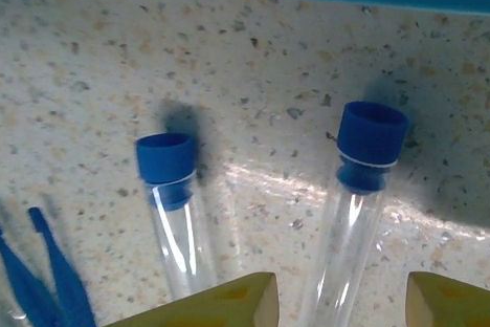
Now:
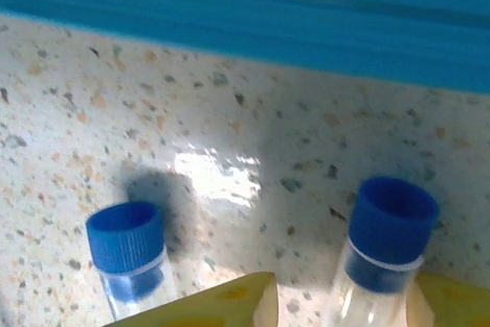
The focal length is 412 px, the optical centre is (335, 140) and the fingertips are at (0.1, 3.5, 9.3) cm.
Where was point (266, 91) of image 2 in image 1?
[274, 34]
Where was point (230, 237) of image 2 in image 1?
[247, 162]
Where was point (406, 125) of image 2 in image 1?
[383, 57]
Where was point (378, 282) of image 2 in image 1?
[362, 180]
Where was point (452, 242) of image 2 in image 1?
[425, 158]
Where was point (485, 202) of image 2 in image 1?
[450, 122]
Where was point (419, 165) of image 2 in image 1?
[395, 91]
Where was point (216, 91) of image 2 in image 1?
[236, 36]
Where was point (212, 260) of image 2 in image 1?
[232, 183]
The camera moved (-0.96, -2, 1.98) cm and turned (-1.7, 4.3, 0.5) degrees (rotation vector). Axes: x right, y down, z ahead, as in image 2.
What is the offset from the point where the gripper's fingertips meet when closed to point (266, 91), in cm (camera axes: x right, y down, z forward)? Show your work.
In image 1: (274, 34)
Lens distortion: small
With the camera's turn undone = (274, 34) rotated by (1.7, -4.3, -0.5) degrees = (240, 20)
Disparity in y = 20 - 91 = -71 px
Pixels from centre = 20 - 140 = -120 px
Depth = (focal length * move down - pixels from centre * move ahead) / disparity = (412 * (-2) - (-120) * 1.98) / (-71) = (-824 - (-237.6)) / (-71) = -586.4 / (-71) = 8.3 cm
Right of the camera = (x - centre x) * depth / focal length = (266 - 335) * 8.3 / 412 = -1.4 cm
Down from the camera = (y - centre y) * depth / focal length = (91 - 140) * 8.3 / 412 = -1.0 cm
From the fingertips = (right, down, depth) - fingertips = (-1.4, -1.0, 8.3) - (0.1, 3.5, 9.3) = (-1.5, -4.5, -1.0) cm
Would closing now pinch that exact spot? no
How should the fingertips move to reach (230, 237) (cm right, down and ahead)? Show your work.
In image 1: (247, 162)
Lens distortion: small
With the camera's turn undone = (247, 162) rotated by (1.7, -4.3, -0.5) degrees = (214, 151)
Disparity in y = 151 - 237 = -86 px
Pixels from centre = 151 - 140 = 11 px
Depth = (focal length * move down - pixels from centre * move ahead) / disparity = (412 * (-2) - 11 * 1.98) / (-86) = (-824 - 21.78) / (-86) = -845.78 / (-86) = 9.8 cm
Right of the camera = (x - centre x) * depth / focal length = (230 - 335) * 9.8 / 412 = -2.5 cm
Down from the camera = (y - centre y) * depth / focal length = (237 - 140) * 9.8 / 412 = 2.3 cm
From the fingertips = (right, down, depth) - fingertips = (-2.5, 2.3, 9.8) - (0.1, 3.5, 9.3) = (-2.6, -1.2, 0.5) cm
Would closing now pinch that exact spot? maybe
